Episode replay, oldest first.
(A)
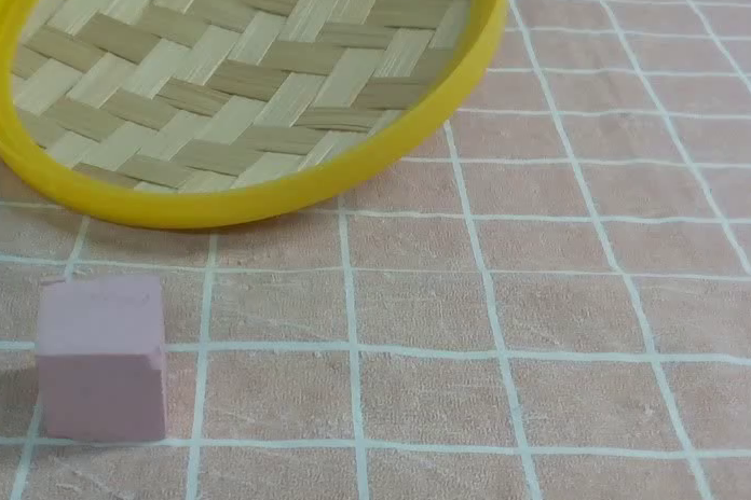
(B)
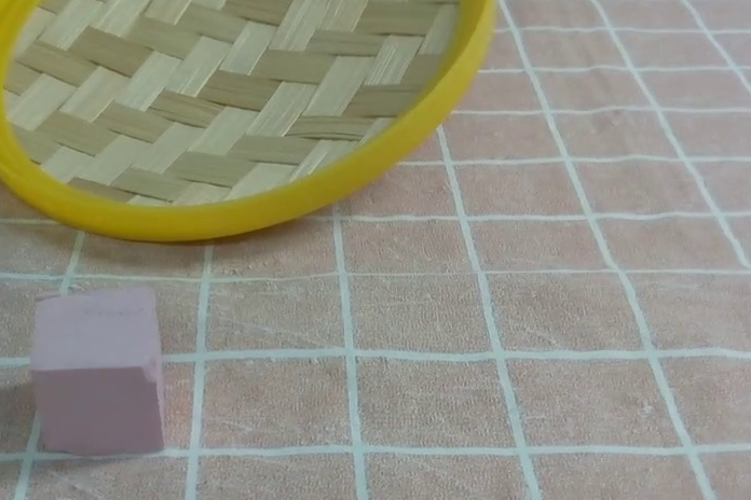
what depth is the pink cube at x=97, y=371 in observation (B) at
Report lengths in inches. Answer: 10.3 in
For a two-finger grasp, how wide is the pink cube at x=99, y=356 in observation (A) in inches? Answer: 1.3 in
